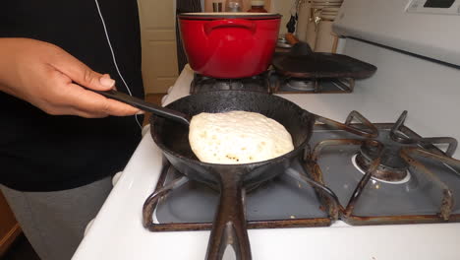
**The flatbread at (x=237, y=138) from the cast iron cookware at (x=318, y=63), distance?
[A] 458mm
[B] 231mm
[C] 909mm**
[A] 458mm

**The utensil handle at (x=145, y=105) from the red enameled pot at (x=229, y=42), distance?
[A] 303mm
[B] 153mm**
[A] 303mm

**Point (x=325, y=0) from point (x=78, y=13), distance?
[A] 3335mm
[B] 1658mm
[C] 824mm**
[C] 824mm

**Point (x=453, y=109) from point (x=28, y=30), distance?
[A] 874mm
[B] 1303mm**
[A] 874mm

